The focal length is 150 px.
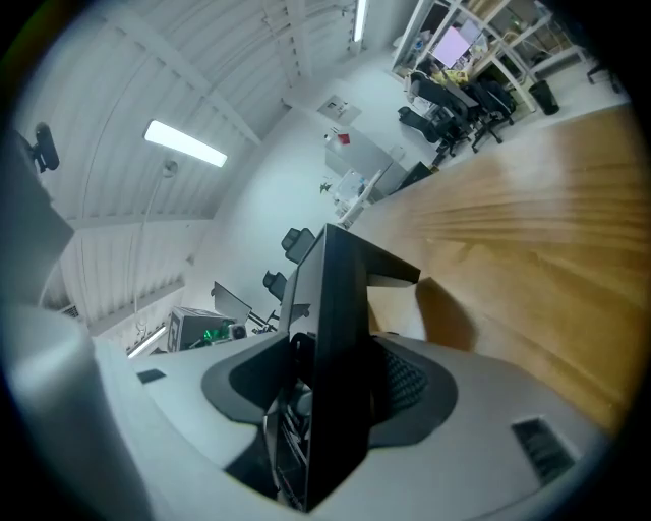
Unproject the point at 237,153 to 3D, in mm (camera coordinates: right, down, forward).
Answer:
(-1491, -1741, 2063)

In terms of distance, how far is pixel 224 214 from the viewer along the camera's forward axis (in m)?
2.375

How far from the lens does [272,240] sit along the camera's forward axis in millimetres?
2451

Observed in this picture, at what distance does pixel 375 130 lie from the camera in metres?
1.896

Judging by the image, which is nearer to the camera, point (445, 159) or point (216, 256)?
point (445, 159)

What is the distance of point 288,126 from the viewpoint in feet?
6.702

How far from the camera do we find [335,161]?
1.858m

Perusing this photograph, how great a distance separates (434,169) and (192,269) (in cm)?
458.0

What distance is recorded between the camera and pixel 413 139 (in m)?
1.896

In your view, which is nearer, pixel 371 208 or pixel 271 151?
pixel 371 208

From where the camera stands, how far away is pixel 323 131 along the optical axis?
2.048 m

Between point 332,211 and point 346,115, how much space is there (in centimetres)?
156.9

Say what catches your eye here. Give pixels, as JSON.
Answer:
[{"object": "telephone", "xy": [341, 336]}, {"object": "table", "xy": [549, 234]}]

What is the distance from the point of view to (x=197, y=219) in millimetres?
2033

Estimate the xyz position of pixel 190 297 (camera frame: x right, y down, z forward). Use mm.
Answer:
(-3108, 942, 2760)

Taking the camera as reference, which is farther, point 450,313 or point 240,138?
point 240,138

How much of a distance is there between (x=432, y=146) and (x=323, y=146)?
1825mm

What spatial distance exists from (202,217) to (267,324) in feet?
7.092
